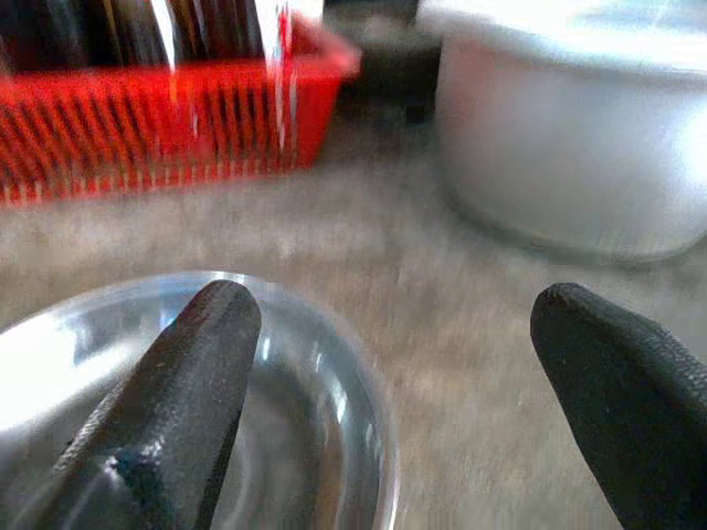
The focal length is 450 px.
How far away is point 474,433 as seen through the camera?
17.8cm

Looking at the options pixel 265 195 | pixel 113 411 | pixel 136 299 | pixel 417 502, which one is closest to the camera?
pixel 113 411

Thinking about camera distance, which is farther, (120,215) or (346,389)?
(120,215)

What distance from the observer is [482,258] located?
0.271m

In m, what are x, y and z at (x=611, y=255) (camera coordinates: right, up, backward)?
(0.149, 0.002, -0.258)

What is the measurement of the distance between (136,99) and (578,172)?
254mm

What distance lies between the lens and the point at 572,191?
233 millimetres

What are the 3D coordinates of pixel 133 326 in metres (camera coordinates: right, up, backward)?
(-0.092, -0.028, -0.188)

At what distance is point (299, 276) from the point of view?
0.828ft

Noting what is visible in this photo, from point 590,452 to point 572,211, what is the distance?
18.8 centimetres

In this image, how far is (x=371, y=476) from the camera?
0.157m

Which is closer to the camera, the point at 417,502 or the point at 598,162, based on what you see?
the point at 417,502

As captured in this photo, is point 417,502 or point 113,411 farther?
point 417,502

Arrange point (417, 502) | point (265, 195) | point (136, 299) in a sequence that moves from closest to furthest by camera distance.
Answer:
1. point (417, 502)
2. point (136, 299)
3. point (265, 195)

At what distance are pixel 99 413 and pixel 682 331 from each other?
10.42 inches

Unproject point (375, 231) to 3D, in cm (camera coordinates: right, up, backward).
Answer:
(1.4, 1.8, -29.1)

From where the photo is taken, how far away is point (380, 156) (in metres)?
0.377

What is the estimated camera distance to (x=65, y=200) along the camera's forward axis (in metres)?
0.312

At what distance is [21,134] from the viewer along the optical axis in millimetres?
271

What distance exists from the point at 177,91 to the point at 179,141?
0.043 m

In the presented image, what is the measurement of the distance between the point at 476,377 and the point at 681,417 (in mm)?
144

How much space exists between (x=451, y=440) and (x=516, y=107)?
0.520ft

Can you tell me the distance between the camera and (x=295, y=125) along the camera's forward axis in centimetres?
32.1
